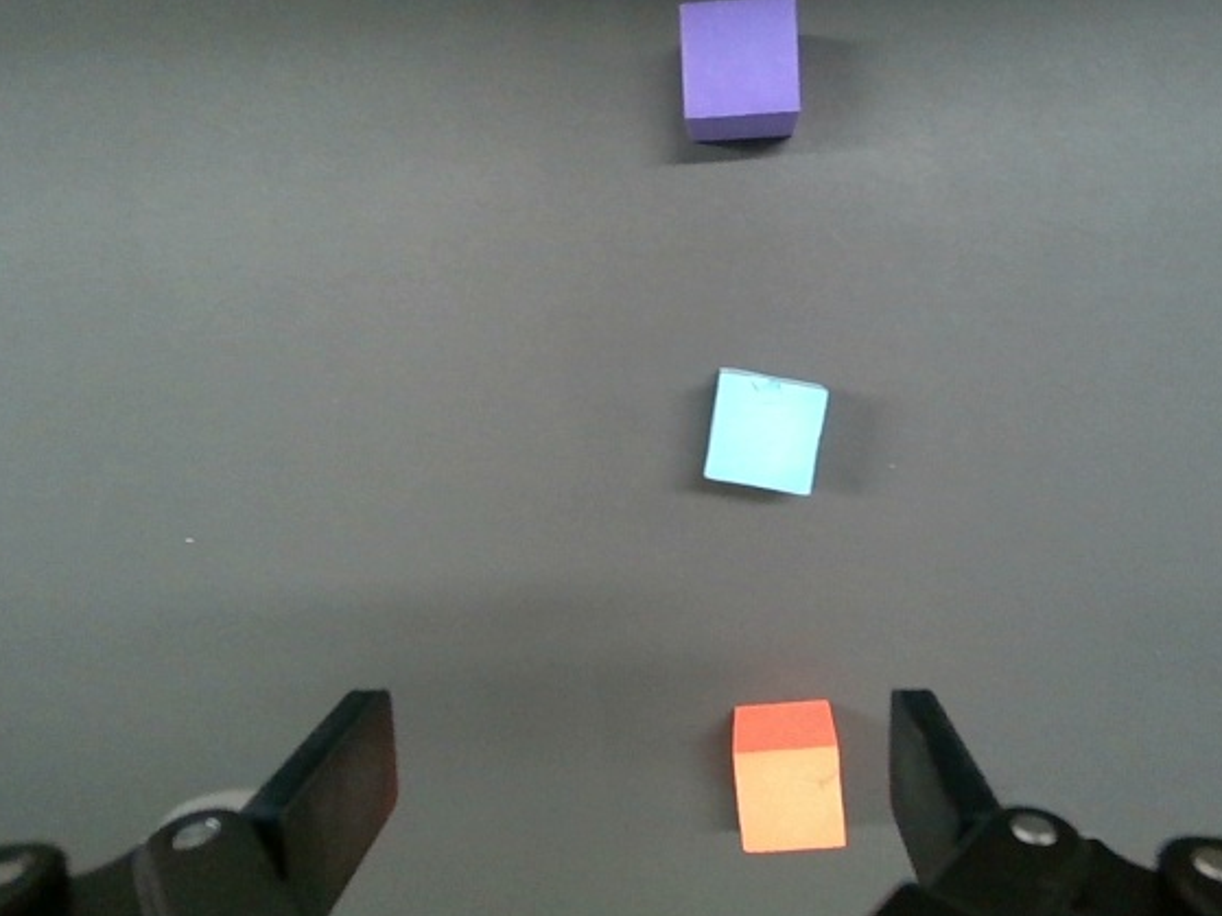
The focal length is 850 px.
What width must the gripper clear to close on the chipped blue block seen at (x=766, y=429)?
A: 6.1 cm
B: 3.8 cm

A

How broad is the purple block seen at (x=742, y=77)?
A: 6.0 cm
B: 9.7 cm

A

Quick check: width of the orange block seen at (x=785, y=740)?
A: 6.0 cm
B: 10.0 cm

A

Give me the depth of the orange block seen at (x=785, y=740).
A: 75.6 cm
B: 50.0 cm

B

Estimate how far from the lens the purple block seen at (x=742, y=77) is.
A: 90.0 cm
B: 22.1 cm
C: 181.6 cm
D: 44.6 cm

D

